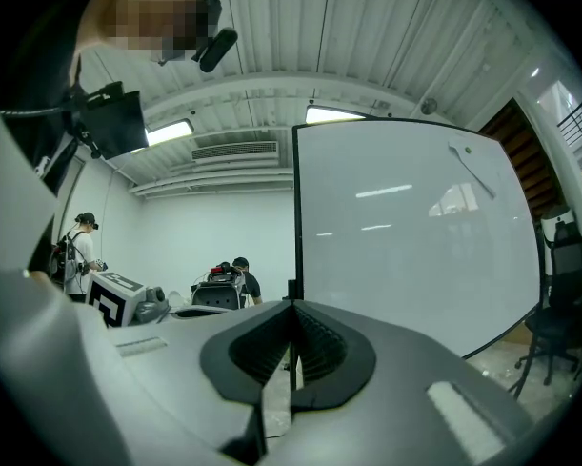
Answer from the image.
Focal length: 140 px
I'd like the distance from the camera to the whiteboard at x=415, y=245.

32.1 centimeters.

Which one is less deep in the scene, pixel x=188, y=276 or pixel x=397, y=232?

Pixel x=397, y=232.

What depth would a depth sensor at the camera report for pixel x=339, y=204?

39.6 centimeters.

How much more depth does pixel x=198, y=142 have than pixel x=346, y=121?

130.2 centimeters.

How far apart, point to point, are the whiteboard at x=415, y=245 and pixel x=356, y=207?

20.1 centimeters.

